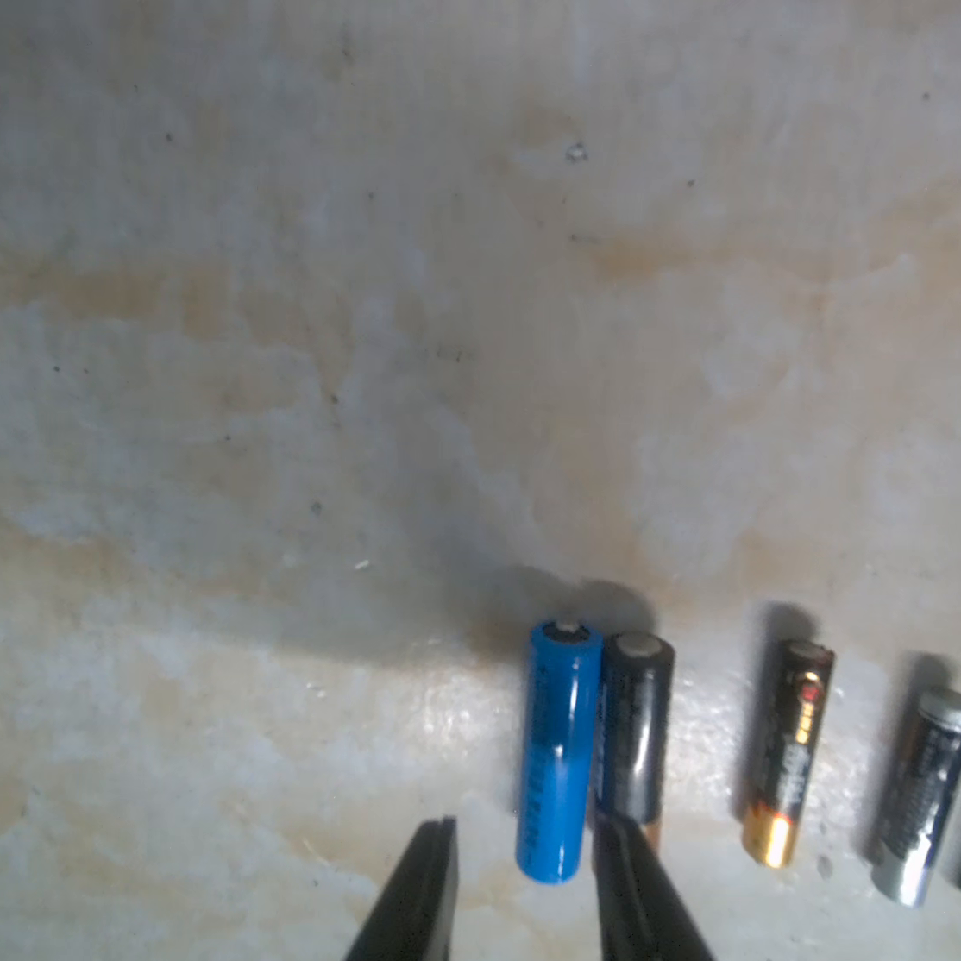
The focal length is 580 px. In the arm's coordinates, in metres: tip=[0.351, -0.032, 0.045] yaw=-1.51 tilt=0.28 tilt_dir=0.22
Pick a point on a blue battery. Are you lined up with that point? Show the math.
Blue battery: at (564, 670)
Going straight down, the gripper lands at: (546, 782)
Error right in the picture ≈ 0.003 m
Error up in the picture ≈ 0.023 m
Picture right, in the arm's axes = (cos(yaw), sin(yaw)) = (cos(-1.51), sin(-1.51)) = (0.061, -0.998)
Picture up, in the arm's axes = (-sin(yaw), cos(yaw)) = (0.998, 0.061)
Move = error right × picture right + error up × picture up = 0.003 × (0.061, -0.998) + 0.023 × (0.998, 0.061) = (0.023, -0.002) m
Goal = tip + move = (0.351, -0.032) + (0.023, -0.002) = (0.374, -0.034) m
Length of the move = √(0.023² + (-0.002)²) = 0.023 m
Lined up (within 0.02 m)? 0.023 ≥ 0.02, so no
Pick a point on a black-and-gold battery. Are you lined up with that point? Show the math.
Black-and-gold battery: at (639, 659)
Going straight down, the gripper lands at: (546, 782)
Error right in the picture ≈ 0.017 m
Error up in the picture ≈ 0.024 m
Picture right, in the arm's axes = (cos(yaw), sin(yaw)) = (cos(-1.51), sin(-1.51)) = (0.061, -0.998)
Picture up, in the arm's axes = (-sin(yaw), cos(yaw)) = (0.998, 0.061)
Move = error right × picture right + error up × picture up = 0.017 × (0.061, -0.998) + 0.024 × (0.998, 0.061) = (0.025, -0.016) m
Goal = tip + move = (0.351, -0.032) + (0.025, -0.016) = (0.376, -0.048) m
Length of the move = √(0.025² + (-0.016)²) = 0.030 m
Lined up (within 0.02 m)? 0.030 ≥ 0.02, so no
